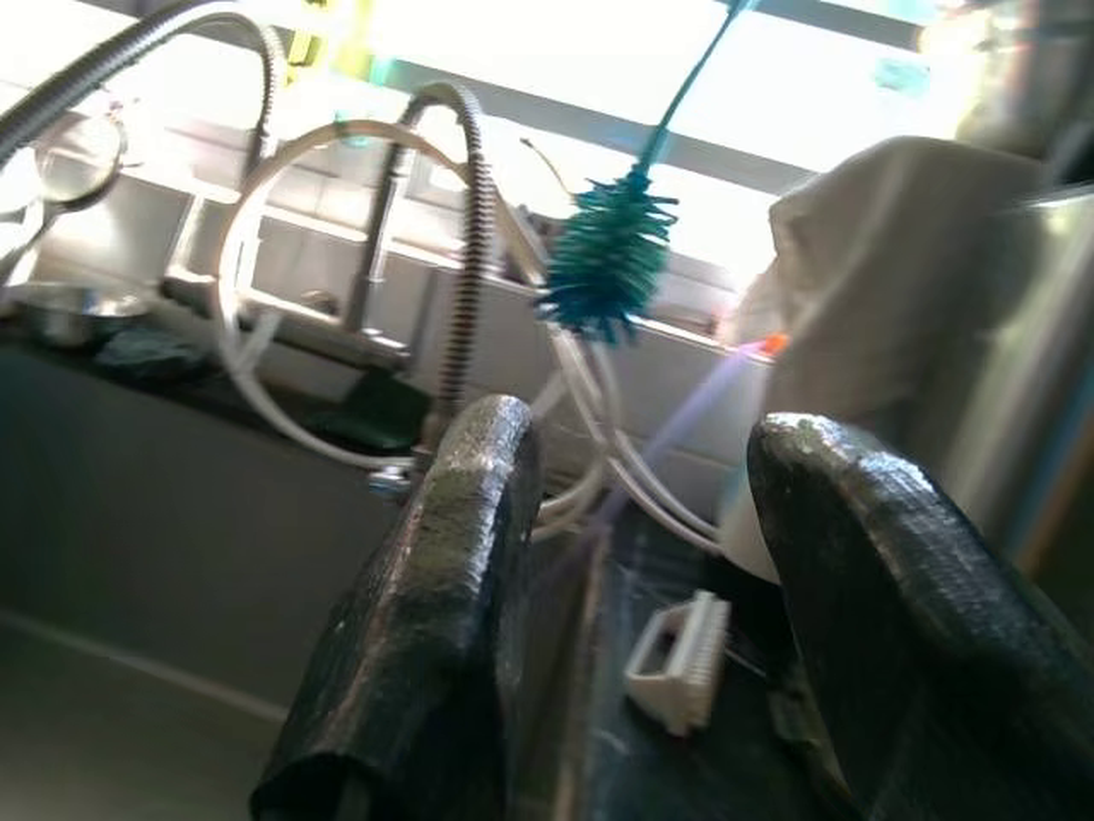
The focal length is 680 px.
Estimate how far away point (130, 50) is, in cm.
32.2
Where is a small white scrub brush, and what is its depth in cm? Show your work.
Location: (672, 664)
Opposite edges: (635, 649), (720, 670)
Apparent size = sqrt((720 - 635)^2 + (670 - 649)^2) = 88 px
True size: about 3.8 cm
Depth = focal length * true size / apparent size = 680 * 3.8 / 88 = 29.4 cm
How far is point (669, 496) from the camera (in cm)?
43.3
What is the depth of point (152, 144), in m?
0.518
